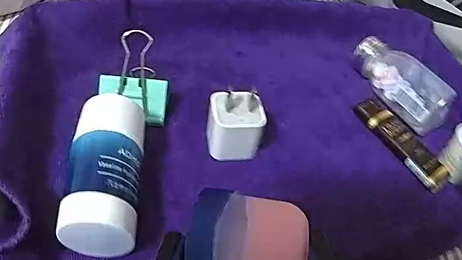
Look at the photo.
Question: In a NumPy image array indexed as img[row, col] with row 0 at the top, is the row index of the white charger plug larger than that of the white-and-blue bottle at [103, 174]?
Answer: no

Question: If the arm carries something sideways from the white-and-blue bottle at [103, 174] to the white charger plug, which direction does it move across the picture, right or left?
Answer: right

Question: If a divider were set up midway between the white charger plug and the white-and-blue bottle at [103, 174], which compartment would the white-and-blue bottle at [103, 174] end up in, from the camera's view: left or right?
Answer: left

